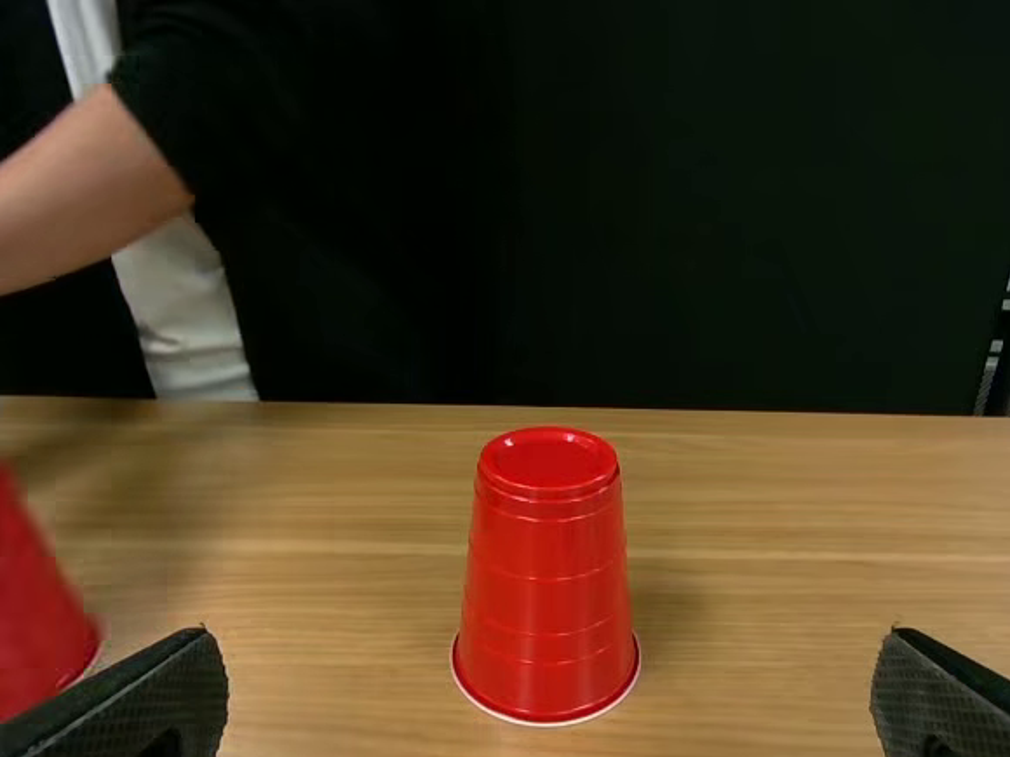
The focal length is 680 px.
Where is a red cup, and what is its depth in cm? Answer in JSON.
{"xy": [547, 648], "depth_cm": 29.5}
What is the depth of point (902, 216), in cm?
82.7
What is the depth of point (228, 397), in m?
0.704
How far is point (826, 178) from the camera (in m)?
0.793
